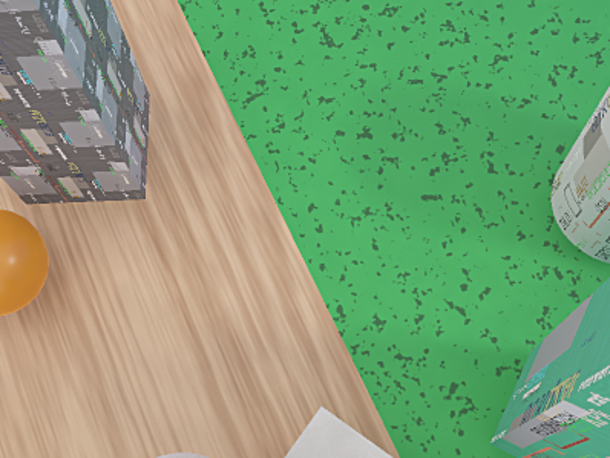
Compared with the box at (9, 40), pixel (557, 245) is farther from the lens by 13.6 centimetres.
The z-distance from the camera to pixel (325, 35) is 52.1 centimetres.
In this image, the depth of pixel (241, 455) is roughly 42.6 centimetres.
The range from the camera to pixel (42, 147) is 41.6 centimetres.
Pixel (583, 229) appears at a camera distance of 43.8 centimetres.
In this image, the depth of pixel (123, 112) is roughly 43.8 centimetres.
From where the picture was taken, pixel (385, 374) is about 44.0 centimetres away.
